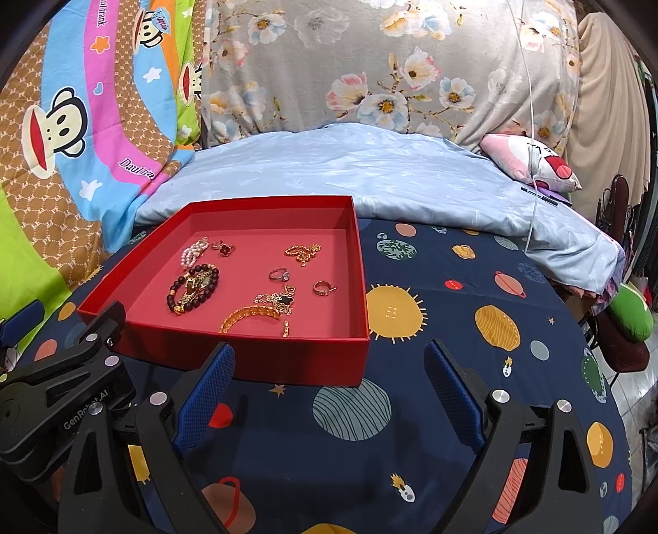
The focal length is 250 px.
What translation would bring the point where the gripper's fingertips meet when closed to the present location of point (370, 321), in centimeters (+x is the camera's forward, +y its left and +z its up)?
(7.9, -3.2, -0.1)

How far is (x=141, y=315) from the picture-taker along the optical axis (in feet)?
0.668

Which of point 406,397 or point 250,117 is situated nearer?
point 406,397

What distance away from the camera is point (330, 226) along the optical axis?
34.3 centimetres

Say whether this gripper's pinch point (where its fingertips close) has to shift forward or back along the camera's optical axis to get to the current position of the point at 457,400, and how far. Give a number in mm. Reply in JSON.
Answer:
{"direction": "back", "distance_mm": 56}

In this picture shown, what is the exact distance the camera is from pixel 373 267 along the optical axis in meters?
0.273

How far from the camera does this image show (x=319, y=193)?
0.375 meters

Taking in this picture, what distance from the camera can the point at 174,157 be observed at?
578 mm

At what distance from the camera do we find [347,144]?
2.748 feet

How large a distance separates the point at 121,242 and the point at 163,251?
180 mm

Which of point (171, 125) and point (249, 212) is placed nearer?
point (249, 212)

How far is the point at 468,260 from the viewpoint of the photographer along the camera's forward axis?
295mm

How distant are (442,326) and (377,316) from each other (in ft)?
0.191

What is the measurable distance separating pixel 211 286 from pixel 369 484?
0.713 ft

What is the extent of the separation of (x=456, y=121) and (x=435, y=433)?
118.8 centimetres

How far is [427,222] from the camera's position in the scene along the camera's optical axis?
36.3 centimetres

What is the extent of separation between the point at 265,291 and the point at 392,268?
0.443 ft

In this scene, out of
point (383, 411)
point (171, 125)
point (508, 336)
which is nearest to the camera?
point (383, 411)

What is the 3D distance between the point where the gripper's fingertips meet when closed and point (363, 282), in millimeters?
55

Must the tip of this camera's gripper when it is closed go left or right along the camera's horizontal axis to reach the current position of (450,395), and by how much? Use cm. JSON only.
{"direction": "right", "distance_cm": 4.3}

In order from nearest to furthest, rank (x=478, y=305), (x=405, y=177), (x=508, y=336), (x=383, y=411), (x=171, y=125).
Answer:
1. (x=383, y=411)
2. (x=508, y=336)
3. (x=478, y=305)
4. (x=405, y=177)
5. (x=171, y=125)

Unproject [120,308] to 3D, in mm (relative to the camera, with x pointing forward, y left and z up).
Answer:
(118, 131, -20)

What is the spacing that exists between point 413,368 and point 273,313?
121 millimetres

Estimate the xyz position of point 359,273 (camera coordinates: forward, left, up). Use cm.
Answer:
(19.0, -2.2, 0.2)

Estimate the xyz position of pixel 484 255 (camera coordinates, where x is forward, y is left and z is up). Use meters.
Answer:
(0.309, -0.215, 0.030)

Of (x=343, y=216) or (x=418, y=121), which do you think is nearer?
(x=343, y=216)

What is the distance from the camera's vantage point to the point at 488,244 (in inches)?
13.31
